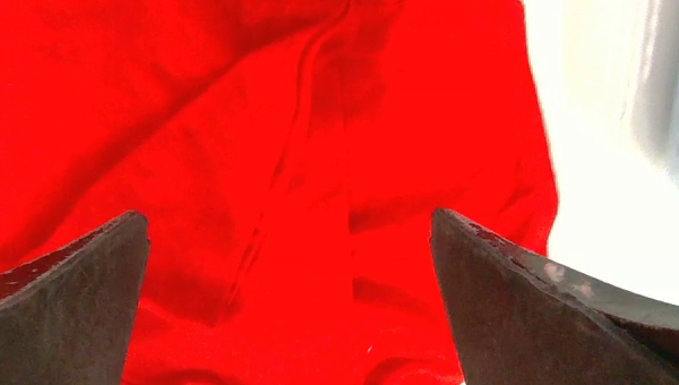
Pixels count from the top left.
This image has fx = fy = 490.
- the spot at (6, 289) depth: 8 cm
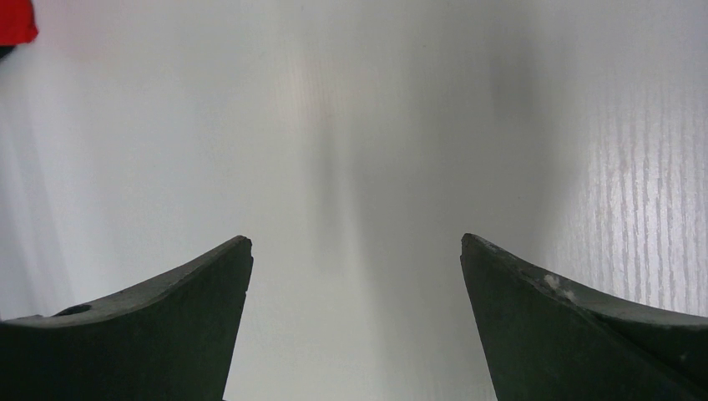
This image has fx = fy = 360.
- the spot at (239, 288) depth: 13 cm
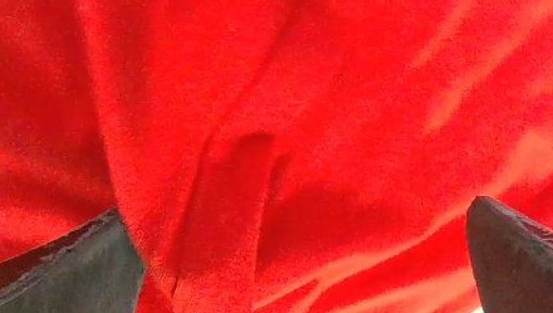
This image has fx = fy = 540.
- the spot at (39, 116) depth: 14 cm
